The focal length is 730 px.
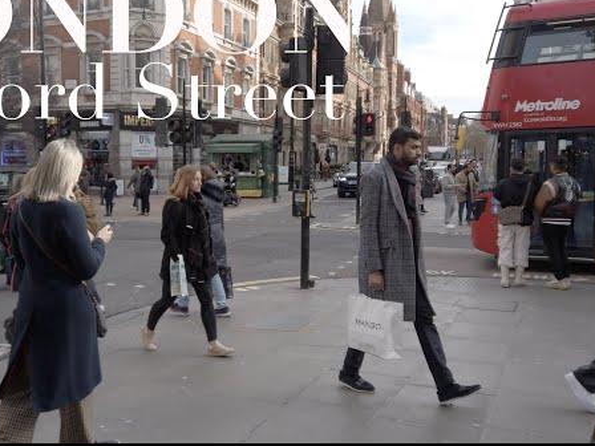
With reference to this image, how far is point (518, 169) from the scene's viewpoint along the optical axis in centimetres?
1010

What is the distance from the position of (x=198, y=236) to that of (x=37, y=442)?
2.46m

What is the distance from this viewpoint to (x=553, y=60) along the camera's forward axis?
1125cm

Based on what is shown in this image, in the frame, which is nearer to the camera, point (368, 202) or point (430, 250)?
point (368, 202)

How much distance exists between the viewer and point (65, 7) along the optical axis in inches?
386

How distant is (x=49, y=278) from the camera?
10.6ft

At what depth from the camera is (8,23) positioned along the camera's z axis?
2296 centimetres

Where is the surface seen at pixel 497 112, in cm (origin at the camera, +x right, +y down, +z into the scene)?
(318, -177, 1178)

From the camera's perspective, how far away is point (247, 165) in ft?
113

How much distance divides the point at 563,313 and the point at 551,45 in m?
4.93

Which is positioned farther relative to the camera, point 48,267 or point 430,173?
point 430,173

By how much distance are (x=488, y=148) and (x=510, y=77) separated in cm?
126

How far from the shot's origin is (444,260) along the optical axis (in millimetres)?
13045

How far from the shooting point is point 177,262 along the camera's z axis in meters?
6.19

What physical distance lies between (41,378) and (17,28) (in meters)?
26.9

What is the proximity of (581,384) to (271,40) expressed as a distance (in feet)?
174

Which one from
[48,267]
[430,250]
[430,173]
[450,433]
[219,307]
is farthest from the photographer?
[430,173]

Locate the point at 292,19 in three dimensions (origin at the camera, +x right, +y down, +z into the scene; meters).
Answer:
(-0.39, -17.11, 61.21)

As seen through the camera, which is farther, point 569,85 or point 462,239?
point 462,239

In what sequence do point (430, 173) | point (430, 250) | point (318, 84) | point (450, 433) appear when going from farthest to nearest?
point (430, 173) > point (430, 250) > point (318, 84) > point (450, 433)

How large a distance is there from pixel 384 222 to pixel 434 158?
6974 cm

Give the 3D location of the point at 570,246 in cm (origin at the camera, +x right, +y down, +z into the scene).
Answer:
(419, 35, 1147)

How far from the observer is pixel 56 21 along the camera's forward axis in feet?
119
